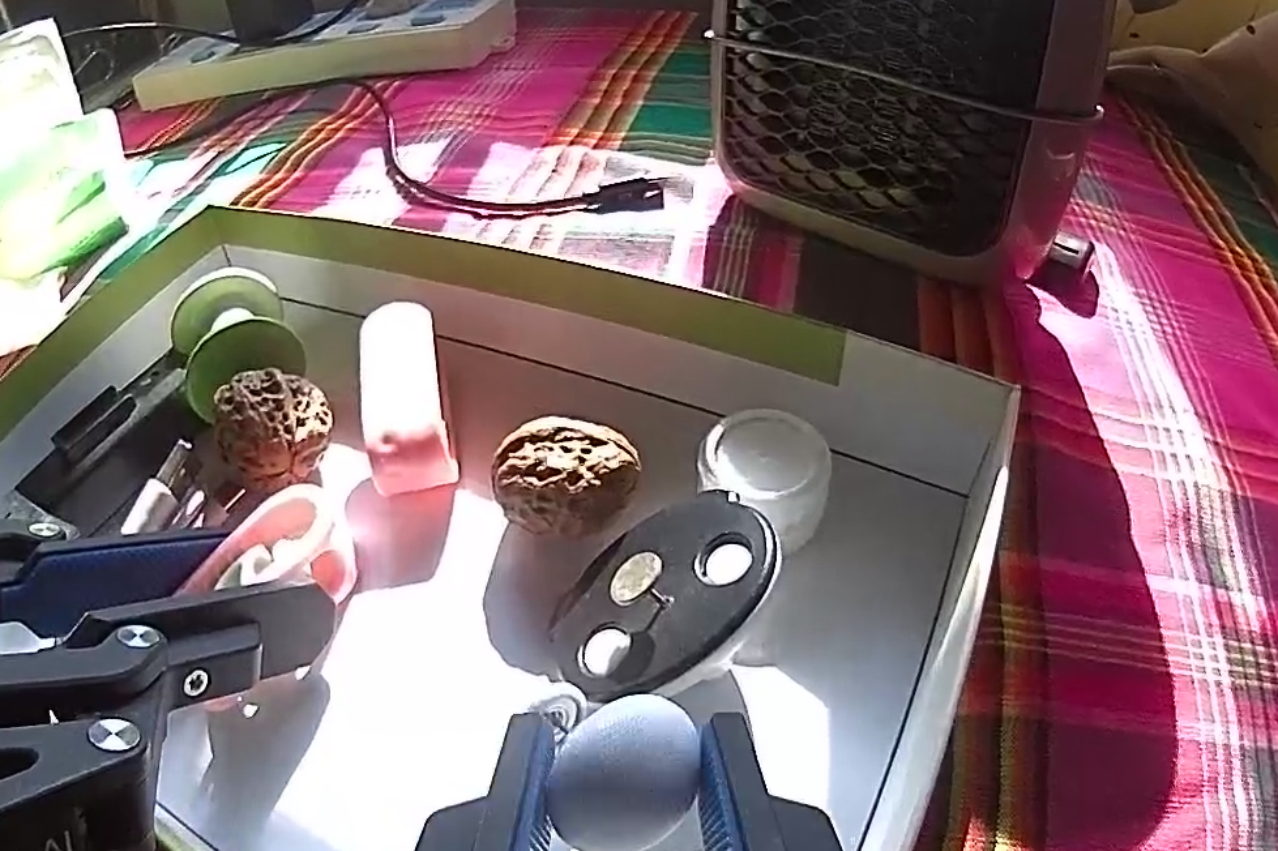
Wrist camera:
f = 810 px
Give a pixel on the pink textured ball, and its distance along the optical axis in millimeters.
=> I can't answer that: there isn't a pink textured ball in the photo.
Find the true width of the pale grey-blue ball. Use a full sentence.
=> The breadth of the pale grey-blue ball is about 25 mm.
